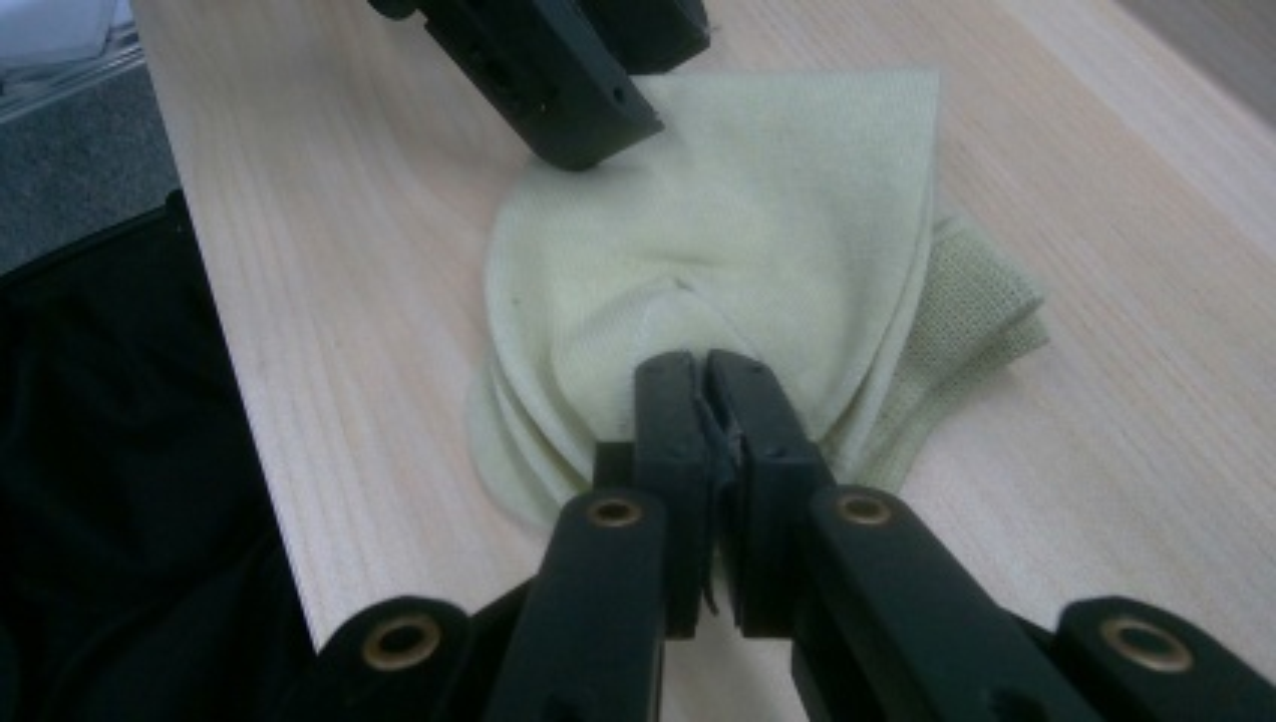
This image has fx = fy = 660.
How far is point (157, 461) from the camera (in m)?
0.203
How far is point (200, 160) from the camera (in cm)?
15.4
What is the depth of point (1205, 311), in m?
0.124
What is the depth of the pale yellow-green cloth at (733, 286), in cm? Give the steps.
Physical size ≈ 8.0 cm
Endpoints: (488, 310), (1003, 261)
Size in pixels = sqrt((1003 - 488)^2 + (310 - 261)^2) = 517 px
Distance from the camera = focal length * physical size / size in pixels = 660 * 8.0 / 517 = 10.2 cm
